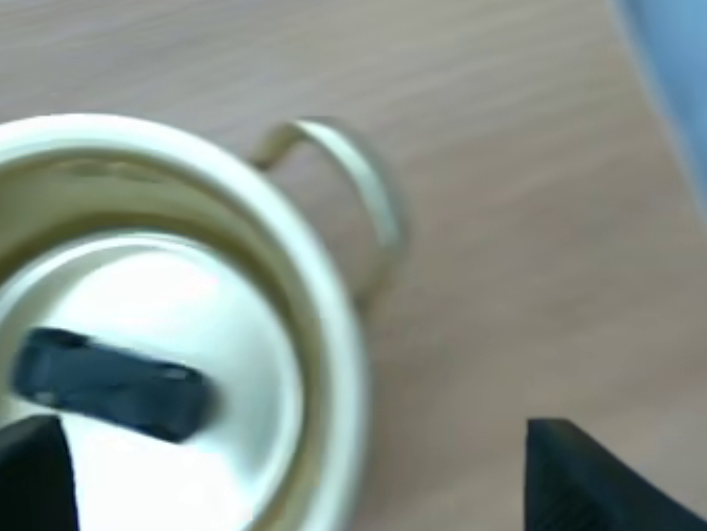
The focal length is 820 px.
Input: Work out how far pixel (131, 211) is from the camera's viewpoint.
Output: around 11.6 inches
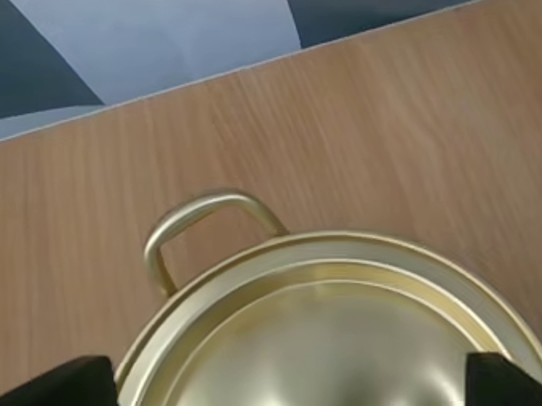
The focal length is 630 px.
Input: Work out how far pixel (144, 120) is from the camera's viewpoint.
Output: around 15.1 inches
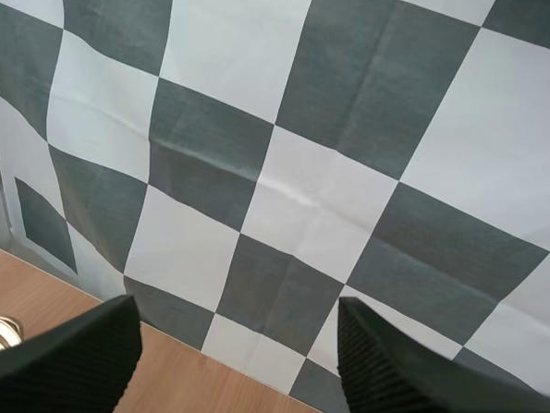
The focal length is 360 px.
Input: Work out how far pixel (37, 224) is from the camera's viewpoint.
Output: around 27.5 inches
